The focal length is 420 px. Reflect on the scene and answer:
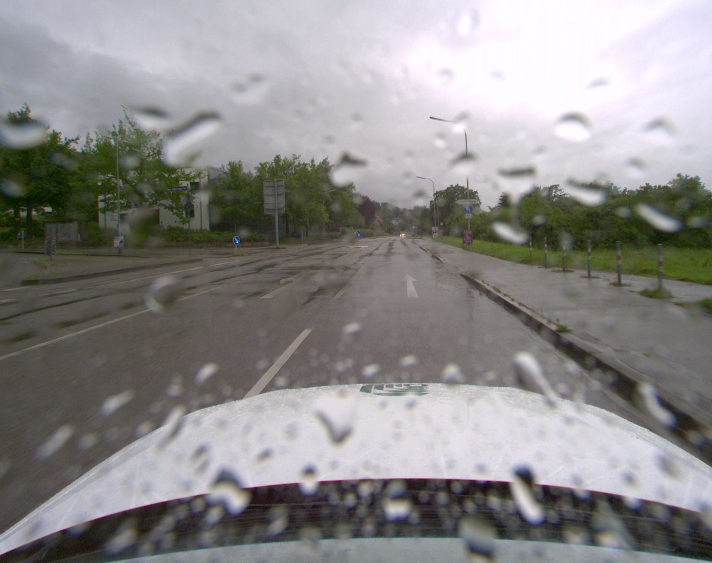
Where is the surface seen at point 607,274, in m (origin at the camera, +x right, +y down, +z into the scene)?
(6.63, -0.19, 10.51)

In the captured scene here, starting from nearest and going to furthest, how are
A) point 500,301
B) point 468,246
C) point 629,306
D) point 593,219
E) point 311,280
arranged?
point 629,306 < point 500,301 < point 311,280 < point 468,246 < point 593,219

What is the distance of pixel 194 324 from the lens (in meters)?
7.06

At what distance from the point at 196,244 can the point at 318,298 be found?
40464 mm

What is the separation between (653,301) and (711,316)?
43.0 inches

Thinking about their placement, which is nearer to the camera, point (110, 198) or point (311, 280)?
point (311, 280)

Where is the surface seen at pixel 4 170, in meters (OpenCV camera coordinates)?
(-33.12, -10.64, 41.19)

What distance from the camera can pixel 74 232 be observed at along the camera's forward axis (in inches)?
1739

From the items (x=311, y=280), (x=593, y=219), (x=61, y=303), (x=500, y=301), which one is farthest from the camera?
(x=593, y=219)

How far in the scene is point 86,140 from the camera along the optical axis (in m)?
40.9

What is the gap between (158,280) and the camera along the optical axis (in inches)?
567

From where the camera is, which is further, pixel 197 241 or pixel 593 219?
pixel 593 219

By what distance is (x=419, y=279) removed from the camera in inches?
487

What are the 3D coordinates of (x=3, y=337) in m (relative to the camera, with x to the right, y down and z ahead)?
(-5.16, 0.75, 6.75)

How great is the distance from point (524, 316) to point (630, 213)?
52515mm

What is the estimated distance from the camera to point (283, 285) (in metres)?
12.0

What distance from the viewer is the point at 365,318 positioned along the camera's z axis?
7344 mm

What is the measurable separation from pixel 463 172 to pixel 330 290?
1933 cm

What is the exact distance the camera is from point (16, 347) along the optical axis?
20.2ft

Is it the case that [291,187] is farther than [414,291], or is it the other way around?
[291,187]

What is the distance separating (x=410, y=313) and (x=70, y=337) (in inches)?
206

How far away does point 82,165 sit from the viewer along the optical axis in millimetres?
40284

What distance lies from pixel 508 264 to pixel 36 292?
47.4 feet
